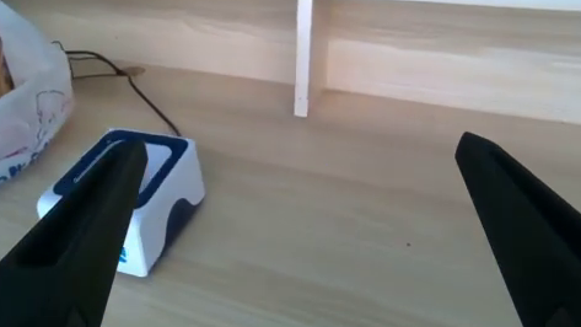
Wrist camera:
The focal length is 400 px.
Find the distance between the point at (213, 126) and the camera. Close to 21.1 inches.
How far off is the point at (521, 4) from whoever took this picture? That's 15.5 inches.
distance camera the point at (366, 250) I'd say 13.9 inches.
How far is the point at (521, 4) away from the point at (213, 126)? Looks like 14.4 inches.
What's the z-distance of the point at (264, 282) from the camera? Looks like 12.7 inches.
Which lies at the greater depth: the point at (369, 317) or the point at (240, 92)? My answer is the point at (240, 92).
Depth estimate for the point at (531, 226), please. It's 3.6 inches away.
